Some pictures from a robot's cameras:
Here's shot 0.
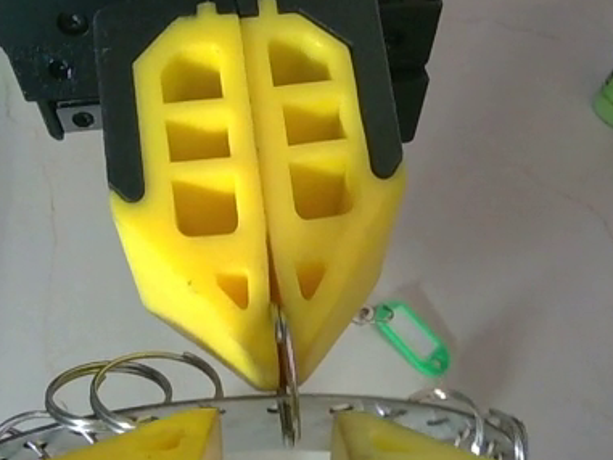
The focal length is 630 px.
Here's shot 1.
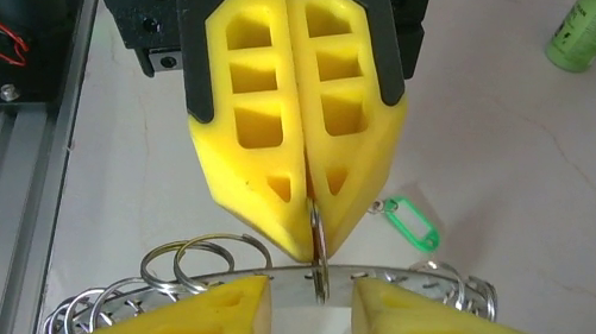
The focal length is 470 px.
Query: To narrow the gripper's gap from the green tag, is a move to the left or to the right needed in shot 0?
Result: right
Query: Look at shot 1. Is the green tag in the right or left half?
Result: right
